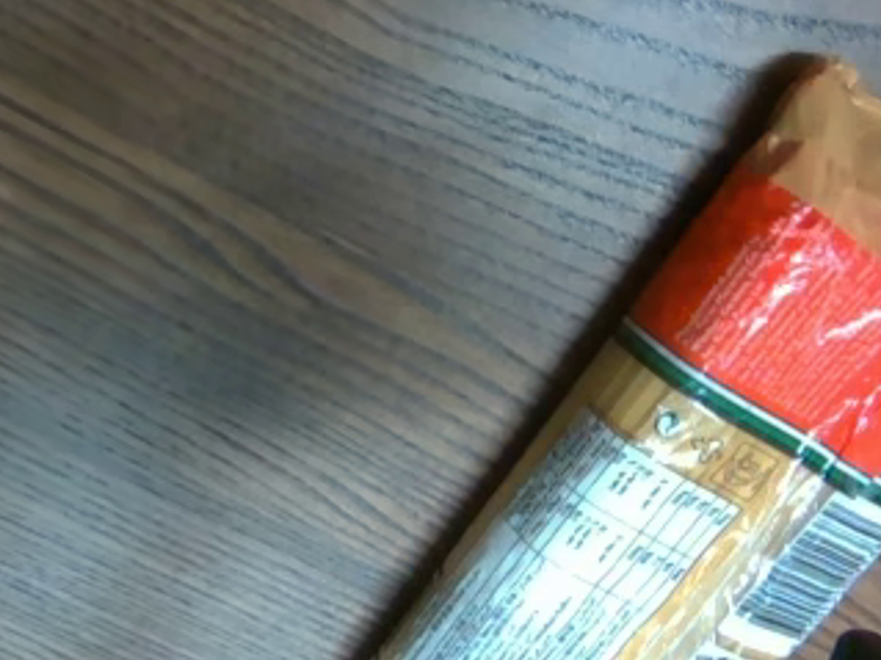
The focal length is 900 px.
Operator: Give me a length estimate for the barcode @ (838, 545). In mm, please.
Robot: approx. 38 mm
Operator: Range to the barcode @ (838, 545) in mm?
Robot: approx. 202 mm
